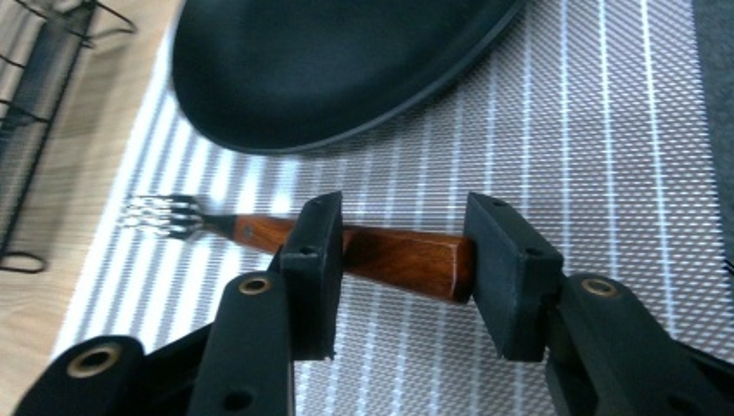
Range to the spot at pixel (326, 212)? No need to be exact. 10 cm.
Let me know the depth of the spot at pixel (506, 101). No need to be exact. 15 cm.
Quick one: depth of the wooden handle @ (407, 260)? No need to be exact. 10 cm.
